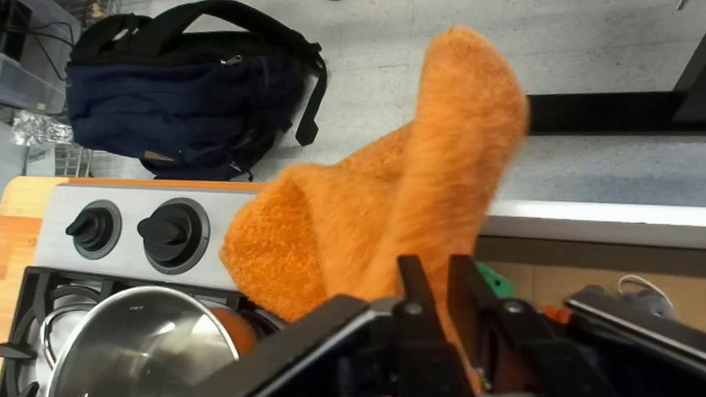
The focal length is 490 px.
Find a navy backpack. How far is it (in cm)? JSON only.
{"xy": [184, 98], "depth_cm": 77.4}
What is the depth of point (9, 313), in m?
0.449
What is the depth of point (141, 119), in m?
0.801
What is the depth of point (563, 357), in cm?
10.2
